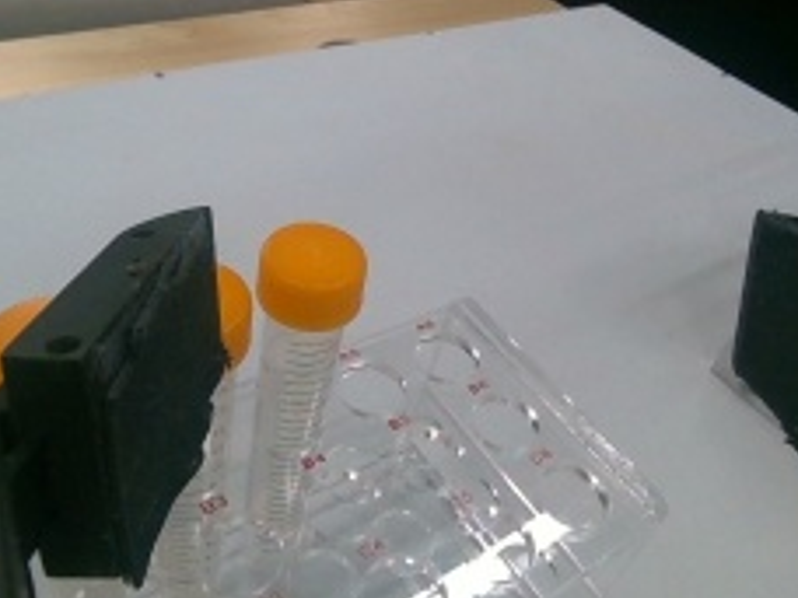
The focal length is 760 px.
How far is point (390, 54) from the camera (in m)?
0.501
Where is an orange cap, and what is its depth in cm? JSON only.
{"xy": [313, 264], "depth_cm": 14.6}
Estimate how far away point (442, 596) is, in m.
0.155
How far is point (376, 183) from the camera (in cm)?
38.5
